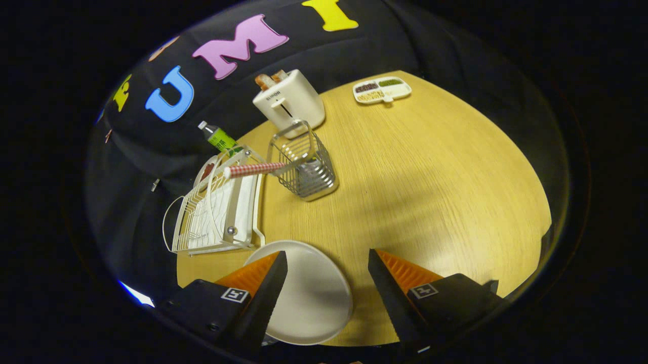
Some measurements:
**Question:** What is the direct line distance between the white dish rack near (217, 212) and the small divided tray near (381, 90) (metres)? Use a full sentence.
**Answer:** A string stretched from the white dish rack near (217, 212) to the small divided tray near (381, 90) would measure 0.579 m.

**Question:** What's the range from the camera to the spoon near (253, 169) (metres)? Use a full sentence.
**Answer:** The scene depth at the spoon near (253, 169) is 0.179 m.

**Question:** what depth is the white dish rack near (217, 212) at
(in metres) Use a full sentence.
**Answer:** The camera sees the white dish rack near (217, 212) at a depth of 0.380 m.

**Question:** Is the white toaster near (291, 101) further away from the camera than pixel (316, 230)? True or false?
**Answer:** True

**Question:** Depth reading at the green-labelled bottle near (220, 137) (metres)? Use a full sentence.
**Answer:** In camera coordinates, the green-labelled bottle near (220, 137) has a depth of 0.417 m.

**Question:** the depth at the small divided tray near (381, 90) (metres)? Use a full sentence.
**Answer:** From where the picture was taken, the small divided tray near (381, 90) is about 0.343 m away.

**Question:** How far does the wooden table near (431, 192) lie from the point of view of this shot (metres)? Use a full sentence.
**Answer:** In this image, the depth of the wooden table near (431, 192) is roughly 0.184 m.

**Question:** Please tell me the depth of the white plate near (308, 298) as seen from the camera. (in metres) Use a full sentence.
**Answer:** The estimated depth of the white plate near (308, 298) from the camera is 0.172 m.

